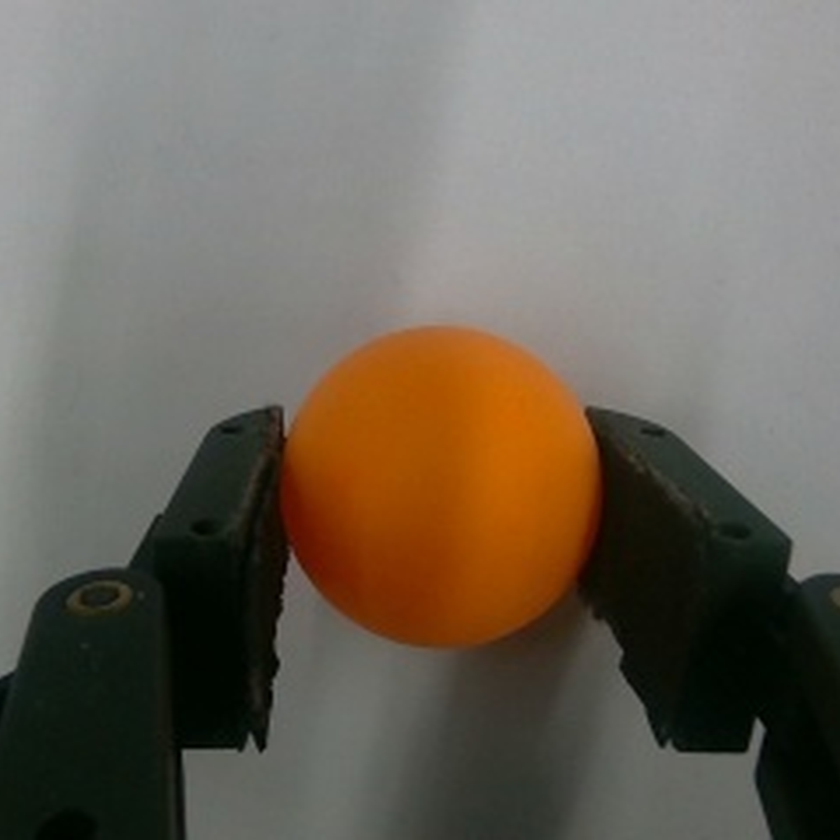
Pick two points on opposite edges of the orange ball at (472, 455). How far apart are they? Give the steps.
True size: about 3.3 cm
Endpoints: (329, 599), (552, 376)
Size in pixels = sqrt((552 - 329)^2 + (599 - 376)^2) = 315 px
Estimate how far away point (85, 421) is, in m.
0.129
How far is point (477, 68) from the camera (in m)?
0.111
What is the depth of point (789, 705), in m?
0.061
